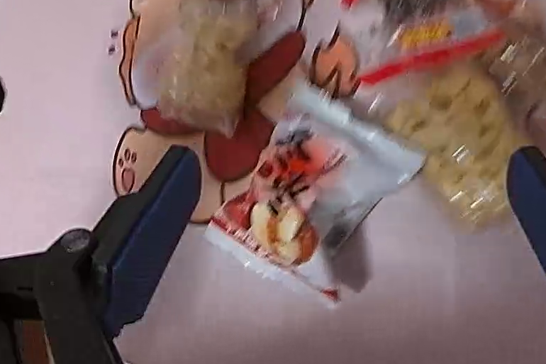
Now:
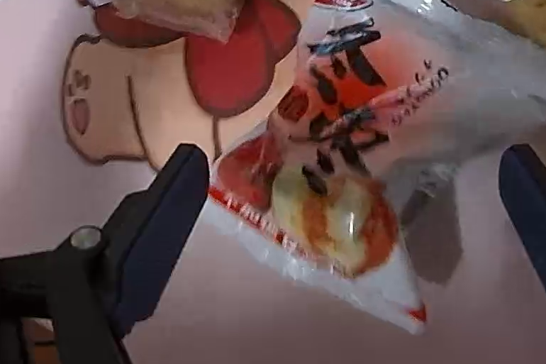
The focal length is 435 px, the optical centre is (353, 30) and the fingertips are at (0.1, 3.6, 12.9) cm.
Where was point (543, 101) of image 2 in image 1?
[401, 175]
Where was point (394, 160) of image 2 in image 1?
[315, 199]
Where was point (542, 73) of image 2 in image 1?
[402, 158]
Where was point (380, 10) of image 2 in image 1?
[315, 122]
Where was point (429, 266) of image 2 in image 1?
[348, 277]
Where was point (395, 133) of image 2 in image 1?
[316, 185]
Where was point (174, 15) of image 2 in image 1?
[197, 119]
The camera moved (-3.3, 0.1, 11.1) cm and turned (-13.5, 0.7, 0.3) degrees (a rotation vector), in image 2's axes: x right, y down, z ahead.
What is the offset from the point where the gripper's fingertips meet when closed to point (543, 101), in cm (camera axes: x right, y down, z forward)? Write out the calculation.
Same point in image 1: (401, 175)
Lens distortion: too large to triangulate
Estimated depth ≈ 11.9 cm
Right of the camera ≈ 5.6 cm
Down from the camera ≈ 2.1 cm
Offset = (right, down, depth) − fingertips = (5.6, 2.1, 11.9) − (0.1, 3.6, 12.9) = (5.5, -1.5, -1.0) cm
If I closed now, would that point be between the fingertips? no
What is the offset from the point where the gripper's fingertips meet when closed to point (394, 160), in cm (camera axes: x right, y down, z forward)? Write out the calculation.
Same point in image 1: (315, 199)
Lens distortion: too large to triangulate
Estimated depth ≈ 11.0 cm
Right of the camera = (x − centre x) × depth / focal length = (394 − 353) × 11.0 / 435 = 1.0 cm
Down from the camera = (y − centre y) × depth / focal length = (160 − 30) × 11.0 / 435 = 3.3 cm
Offset = (right, down, depth) − fingertips = (1.0, 3.3, 11.0) − (0.1, 3.6, 12.9) = (0.9, -0.3, -1.9) cm
If I closed now, would that point be between the fingertips? yes
